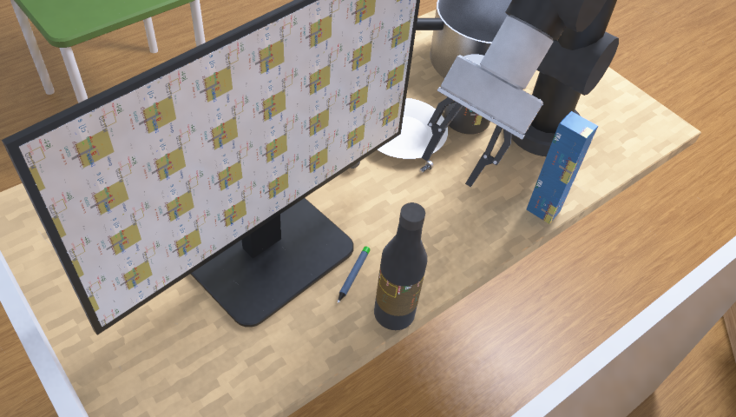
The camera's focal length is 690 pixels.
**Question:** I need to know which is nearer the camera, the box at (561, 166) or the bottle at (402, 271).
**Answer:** The bottle, I think.

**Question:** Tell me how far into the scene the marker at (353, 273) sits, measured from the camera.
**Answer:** Close to 102.9 cm.

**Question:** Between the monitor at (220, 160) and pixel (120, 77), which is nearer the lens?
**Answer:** Should be the monitor at (220, 160).

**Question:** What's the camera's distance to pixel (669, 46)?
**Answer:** Looks like 268.5 cm.

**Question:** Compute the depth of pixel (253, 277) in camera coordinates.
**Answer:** Roughly 101.4 cm.

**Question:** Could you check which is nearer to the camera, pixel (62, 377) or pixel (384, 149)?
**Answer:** Looks like pixel (62, 377).

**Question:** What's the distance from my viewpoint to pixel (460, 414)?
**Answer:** Pixel (460, 414) sits about 167.8 cm away.

